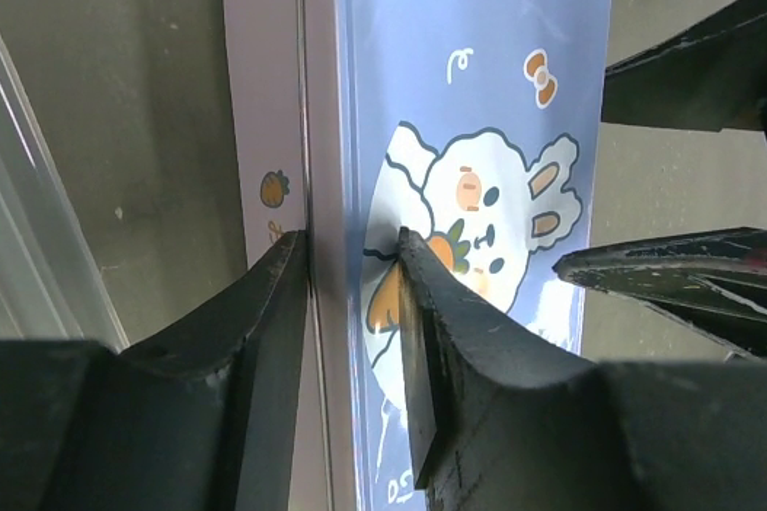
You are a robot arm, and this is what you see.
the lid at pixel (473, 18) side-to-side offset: right by 1.2 inches
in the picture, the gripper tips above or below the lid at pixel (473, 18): below
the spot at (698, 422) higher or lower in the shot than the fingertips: lower
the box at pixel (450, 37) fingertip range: 2.3 inches
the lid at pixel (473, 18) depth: 5.8 inches
